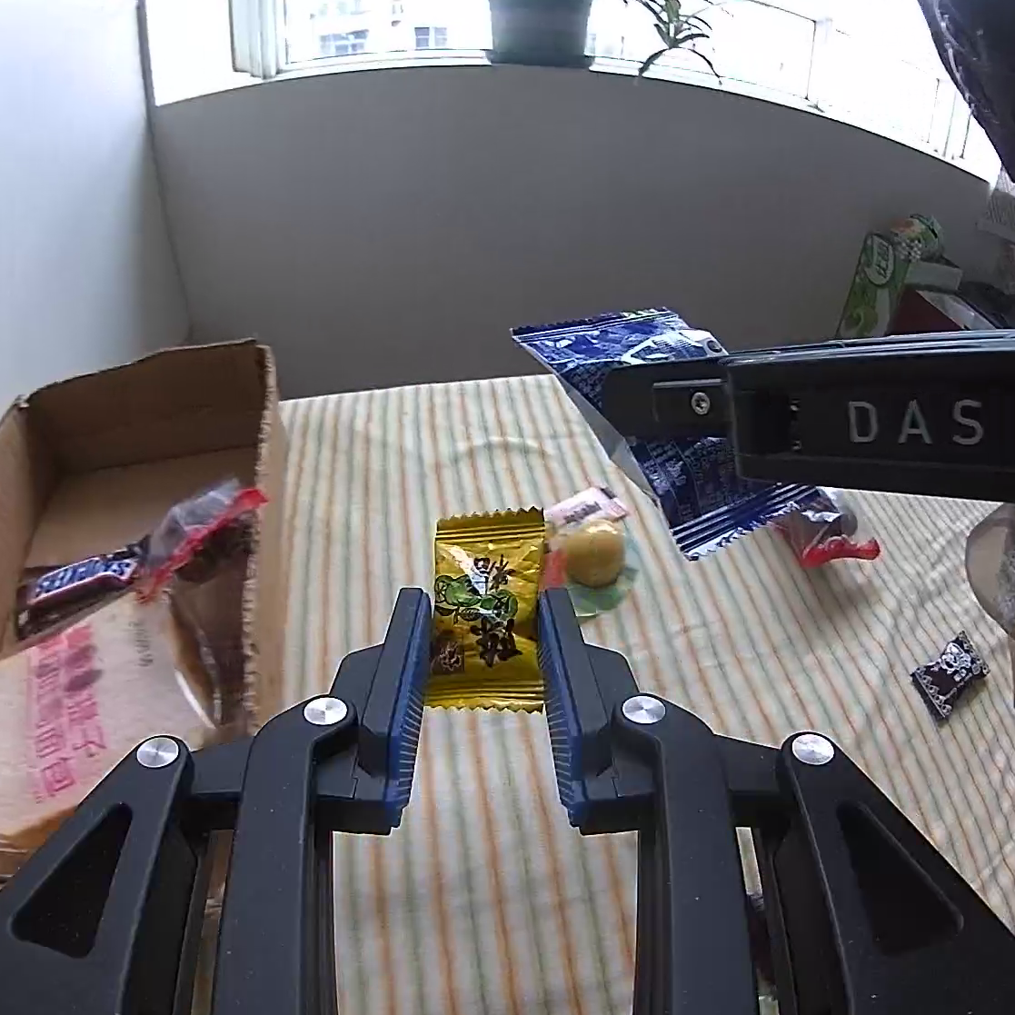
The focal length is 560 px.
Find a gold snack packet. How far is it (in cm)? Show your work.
Pixel: (487, 611)
Edge pixels: (433, 607), (537, 610)
Span in the image = √((537 - 433)² + (610 - 607)²) = 104 px
True span ≈ 2.0 cm
Depth = focal length · true span / span in the image = 560 · 2.0 / 104 = 10.8 cm
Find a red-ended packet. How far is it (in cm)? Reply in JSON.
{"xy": [830, 538], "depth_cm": 22.2}
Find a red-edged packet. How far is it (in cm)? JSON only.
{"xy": [203, 529], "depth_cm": 16.9}
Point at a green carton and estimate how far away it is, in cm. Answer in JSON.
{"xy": [880, 274], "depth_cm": 74.4}
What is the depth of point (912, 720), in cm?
16.5
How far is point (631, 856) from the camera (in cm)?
14.3
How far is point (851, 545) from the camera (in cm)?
22.2
